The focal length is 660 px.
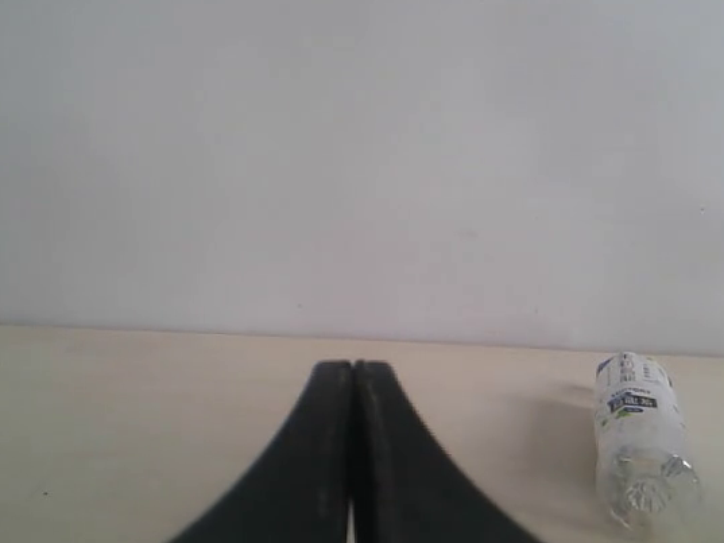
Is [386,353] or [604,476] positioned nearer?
[604,476]

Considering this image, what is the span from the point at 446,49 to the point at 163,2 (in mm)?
248

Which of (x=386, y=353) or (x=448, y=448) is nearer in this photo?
(x=448, y=448)

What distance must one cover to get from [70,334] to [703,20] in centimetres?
67.2

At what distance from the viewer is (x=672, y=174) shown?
62.8 cm

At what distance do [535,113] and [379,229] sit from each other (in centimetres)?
18.3

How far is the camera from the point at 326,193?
64.2 centimetres

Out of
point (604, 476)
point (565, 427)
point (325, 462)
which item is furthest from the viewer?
point (565, 427)

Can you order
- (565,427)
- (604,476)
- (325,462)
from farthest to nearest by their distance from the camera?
(565,427), (604,476), (325,462)

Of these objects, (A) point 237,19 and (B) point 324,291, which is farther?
(B) point 324,291

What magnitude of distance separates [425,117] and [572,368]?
0.971ft

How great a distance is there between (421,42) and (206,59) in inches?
7.52

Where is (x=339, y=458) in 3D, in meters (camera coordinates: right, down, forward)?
(-0.003, 0.024, 0.085)

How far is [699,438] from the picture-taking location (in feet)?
1.90

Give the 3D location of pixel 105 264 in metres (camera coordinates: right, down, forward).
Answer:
(-0.264, -0.007, 0.683)

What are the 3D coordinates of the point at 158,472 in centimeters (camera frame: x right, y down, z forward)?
(-15.0, 14.7, 50.0)

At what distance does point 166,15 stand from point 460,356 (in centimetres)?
43.4

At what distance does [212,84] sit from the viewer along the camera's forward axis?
0.59 metres

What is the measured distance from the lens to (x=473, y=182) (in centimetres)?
63.4

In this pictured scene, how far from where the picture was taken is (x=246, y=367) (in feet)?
2.14

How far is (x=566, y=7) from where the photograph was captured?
0.56 meters

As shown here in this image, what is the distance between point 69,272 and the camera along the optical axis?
2.259 ft

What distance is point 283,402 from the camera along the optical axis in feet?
1.96
